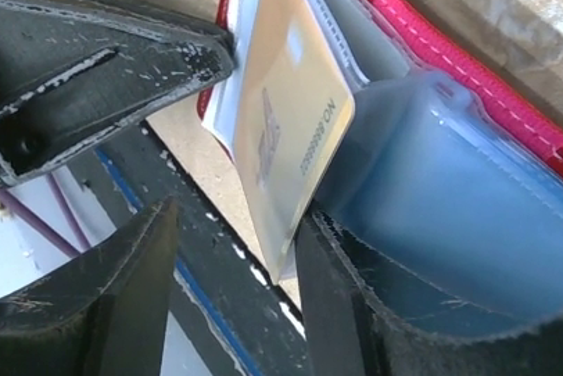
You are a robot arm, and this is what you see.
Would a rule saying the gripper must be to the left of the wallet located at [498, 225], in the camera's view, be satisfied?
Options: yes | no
yes

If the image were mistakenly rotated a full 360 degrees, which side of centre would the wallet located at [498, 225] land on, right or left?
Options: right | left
right

